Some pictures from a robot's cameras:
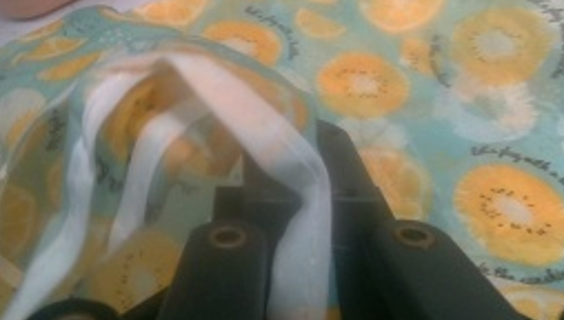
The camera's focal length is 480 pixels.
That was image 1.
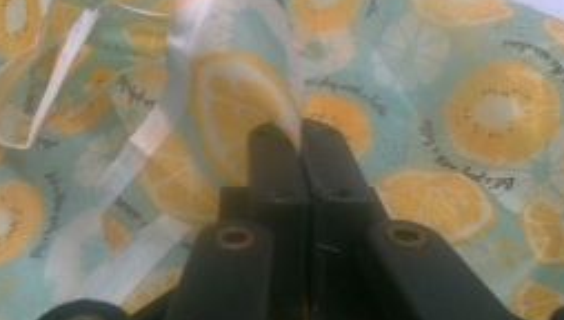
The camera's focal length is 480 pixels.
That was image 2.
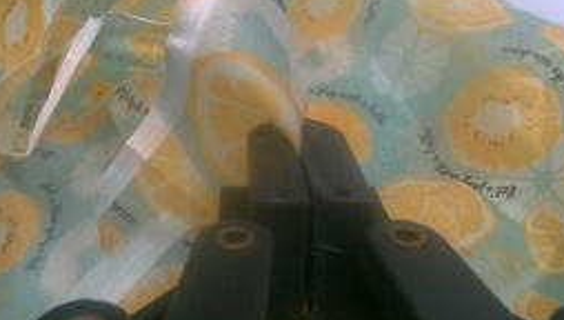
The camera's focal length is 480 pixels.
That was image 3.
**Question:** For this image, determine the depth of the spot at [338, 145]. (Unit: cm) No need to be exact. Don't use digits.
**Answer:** ten centimetres

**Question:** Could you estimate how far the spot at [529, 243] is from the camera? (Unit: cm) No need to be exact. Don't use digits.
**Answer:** nineteen centimetres

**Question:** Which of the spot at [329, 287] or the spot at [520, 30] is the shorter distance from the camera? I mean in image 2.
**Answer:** the spot at [329, 287]

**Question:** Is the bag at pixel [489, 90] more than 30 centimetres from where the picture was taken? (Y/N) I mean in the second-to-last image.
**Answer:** N

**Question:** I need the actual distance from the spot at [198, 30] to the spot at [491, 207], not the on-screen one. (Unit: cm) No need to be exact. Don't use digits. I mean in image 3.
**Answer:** fourteen centimetres

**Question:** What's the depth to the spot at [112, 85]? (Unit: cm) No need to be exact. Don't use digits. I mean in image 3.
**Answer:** twenty-three centimetres

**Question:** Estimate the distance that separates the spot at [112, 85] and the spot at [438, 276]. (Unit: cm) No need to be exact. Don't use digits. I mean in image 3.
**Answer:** twenty centimetres

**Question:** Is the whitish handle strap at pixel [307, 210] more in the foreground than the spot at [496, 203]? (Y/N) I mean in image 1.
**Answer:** Y

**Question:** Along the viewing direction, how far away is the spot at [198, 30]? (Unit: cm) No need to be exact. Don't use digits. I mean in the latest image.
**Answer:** eleven centimetres

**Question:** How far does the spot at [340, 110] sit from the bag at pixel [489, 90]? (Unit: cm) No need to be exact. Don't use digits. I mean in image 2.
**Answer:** seven centimetres

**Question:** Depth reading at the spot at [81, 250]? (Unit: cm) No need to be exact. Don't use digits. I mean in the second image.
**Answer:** twenty-one centimetres

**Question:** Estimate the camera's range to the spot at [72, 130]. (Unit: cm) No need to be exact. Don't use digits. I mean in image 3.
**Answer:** twenty-three centimetres

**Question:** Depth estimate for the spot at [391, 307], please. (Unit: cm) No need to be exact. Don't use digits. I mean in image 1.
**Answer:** six centimetres

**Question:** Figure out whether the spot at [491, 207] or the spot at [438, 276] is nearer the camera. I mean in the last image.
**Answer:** the spot at [438, 276]

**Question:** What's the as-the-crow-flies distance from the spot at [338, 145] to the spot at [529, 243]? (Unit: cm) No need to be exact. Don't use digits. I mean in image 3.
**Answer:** twelve centimetres

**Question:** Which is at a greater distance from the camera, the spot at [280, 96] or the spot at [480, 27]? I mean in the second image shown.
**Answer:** the spot at [480, 27]

